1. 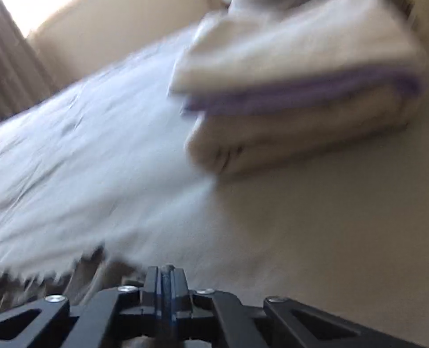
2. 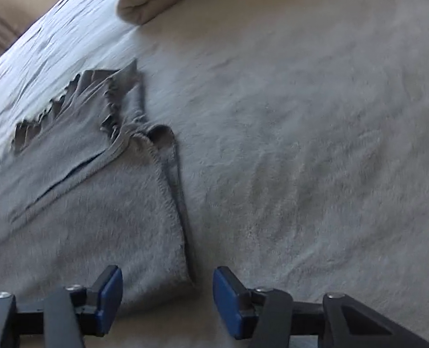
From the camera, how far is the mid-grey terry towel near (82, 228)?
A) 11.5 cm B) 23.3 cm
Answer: B)
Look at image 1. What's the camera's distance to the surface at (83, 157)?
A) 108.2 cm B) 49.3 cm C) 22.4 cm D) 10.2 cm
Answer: B)
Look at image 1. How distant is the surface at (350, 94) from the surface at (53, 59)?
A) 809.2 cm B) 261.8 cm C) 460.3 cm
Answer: B)
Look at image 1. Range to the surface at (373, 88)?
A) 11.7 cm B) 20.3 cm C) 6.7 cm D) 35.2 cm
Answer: B)
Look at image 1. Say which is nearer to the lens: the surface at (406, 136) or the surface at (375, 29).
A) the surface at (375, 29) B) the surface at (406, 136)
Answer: A)
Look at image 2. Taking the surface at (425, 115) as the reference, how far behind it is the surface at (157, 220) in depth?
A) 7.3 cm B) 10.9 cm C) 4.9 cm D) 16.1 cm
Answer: C)
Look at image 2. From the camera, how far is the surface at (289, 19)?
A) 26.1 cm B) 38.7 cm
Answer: A)
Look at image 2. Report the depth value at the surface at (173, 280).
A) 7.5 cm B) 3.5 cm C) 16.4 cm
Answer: C)
